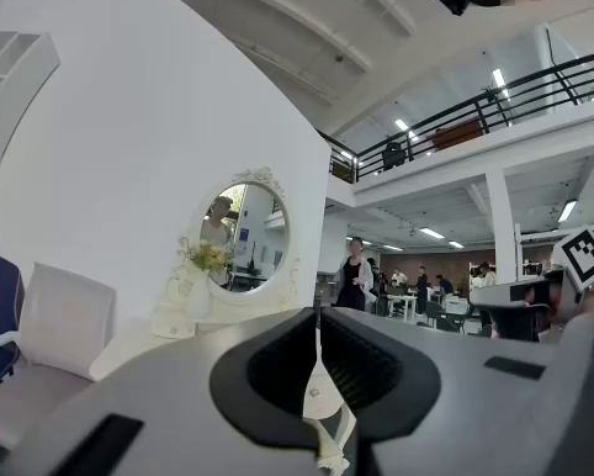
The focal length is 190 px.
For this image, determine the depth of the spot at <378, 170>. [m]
The depth is 3.45 m.
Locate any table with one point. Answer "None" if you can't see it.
<183, 321>
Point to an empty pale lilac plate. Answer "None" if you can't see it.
None
